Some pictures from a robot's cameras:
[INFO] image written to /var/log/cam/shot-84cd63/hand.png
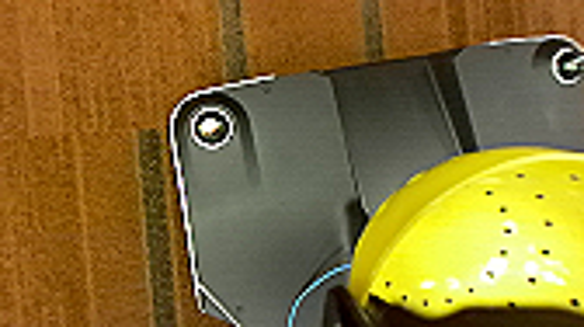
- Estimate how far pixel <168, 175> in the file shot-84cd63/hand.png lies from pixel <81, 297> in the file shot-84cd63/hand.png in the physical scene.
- 303 mm
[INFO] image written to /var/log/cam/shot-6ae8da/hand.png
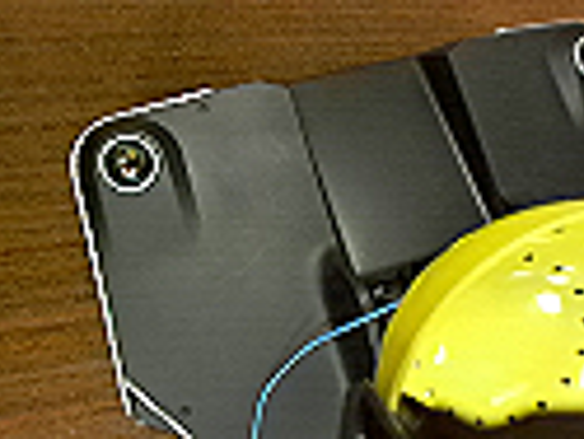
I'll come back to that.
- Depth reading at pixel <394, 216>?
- 478 mm
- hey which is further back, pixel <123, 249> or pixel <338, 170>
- Pixel <338, 170>
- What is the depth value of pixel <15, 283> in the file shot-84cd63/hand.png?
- 629 mm
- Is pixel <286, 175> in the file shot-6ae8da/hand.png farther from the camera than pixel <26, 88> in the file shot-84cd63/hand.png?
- No
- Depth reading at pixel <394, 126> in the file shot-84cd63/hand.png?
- 481 mm
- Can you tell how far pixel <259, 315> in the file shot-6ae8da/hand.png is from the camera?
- 403 mm
